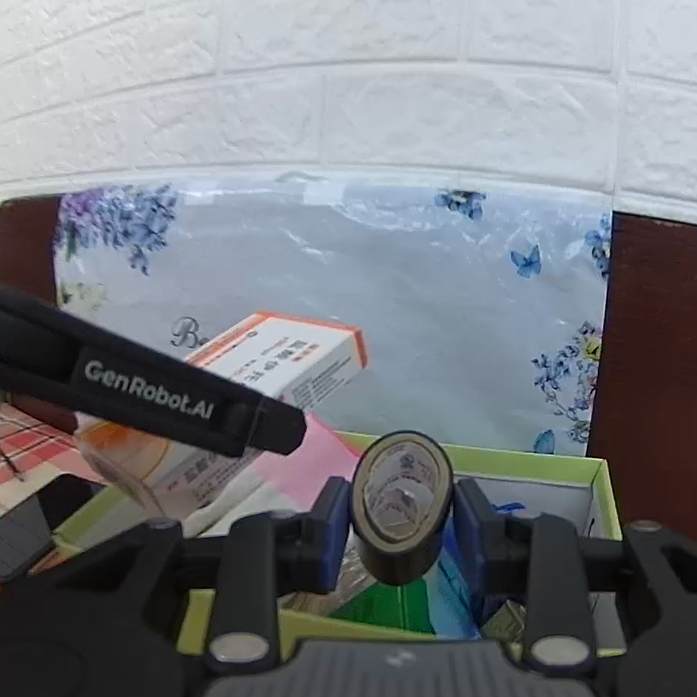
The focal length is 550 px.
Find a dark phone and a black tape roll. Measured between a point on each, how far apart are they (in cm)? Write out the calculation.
Dark phone: pixel (19, 540), depth ≈ 32.2 cm
Black tape roll: pixel (403, 480), depth ≈ 13.9 cm
Difference in the image plane ≈ 30.5 cm
Depth difference = 32.2 - 13.9 = 18.3 cm
Straight-line distance = √(difference in the image plane² + depth difference²) = √(30.5² + 18.3²) = 35.6 cm
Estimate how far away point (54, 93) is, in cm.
44.4
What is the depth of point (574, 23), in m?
0.289
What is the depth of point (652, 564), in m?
0.074
